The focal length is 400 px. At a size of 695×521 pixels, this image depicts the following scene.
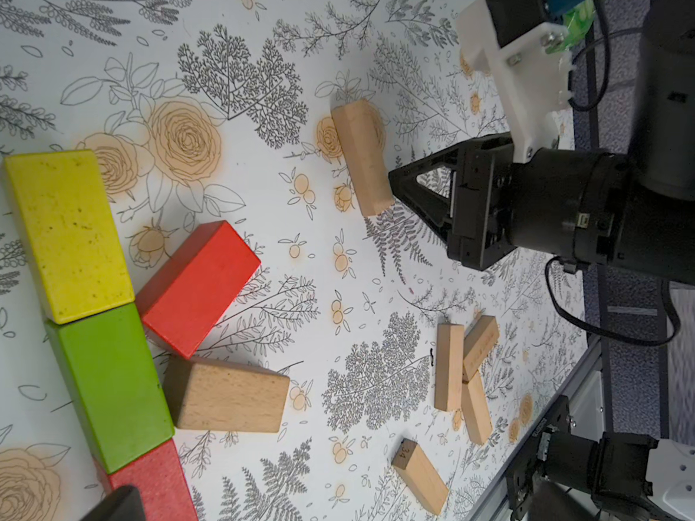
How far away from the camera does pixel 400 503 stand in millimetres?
336

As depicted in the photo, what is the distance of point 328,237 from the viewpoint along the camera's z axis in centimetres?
28.0

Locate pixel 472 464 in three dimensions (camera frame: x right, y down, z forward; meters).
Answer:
(0.133, 0.205, 0.424)

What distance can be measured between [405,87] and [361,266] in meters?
0.151

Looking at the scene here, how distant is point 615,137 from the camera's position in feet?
2.234

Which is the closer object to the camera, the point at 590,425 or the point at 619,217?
the point at 619,217

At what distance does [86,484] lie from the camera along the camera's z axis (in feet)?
0.567

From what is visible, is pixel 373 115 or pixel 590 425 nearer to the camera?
pixel 373 115

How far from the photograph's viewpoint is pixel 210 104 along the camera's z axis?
0.716 feet

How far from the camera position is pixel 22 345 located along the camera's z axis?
158mm

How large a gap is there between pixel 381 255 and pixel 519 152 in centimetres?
12.4

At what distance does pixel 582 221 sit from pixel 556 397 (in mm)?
484

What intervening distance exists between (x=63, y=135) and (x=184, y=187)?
0.181 ft

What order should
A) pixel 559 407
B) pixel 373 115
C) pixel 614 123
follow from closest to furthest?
pixel 373 115, pixel 559 407, pixel 614 123

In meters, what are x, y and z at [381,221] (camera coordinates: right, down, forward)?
(0.026, -0.029, 0.319)

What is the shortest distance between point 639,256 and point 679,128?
0.068m

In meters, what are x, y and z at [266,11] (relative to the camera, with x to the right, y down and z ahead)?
(-0.050, -0.141, 0.244)

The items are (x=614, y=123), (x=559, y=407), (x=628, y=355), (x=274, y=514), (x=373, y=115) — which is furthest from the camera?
(x=628, y=355)

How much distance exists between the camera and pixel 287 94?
25.6 cm

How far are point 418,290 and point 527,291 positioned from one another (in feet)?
0.781

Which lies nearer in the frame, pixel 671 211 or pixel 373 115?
pixel 671 211

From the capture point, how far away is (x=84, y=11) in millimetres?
176

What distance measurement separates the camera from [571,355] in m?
0.648
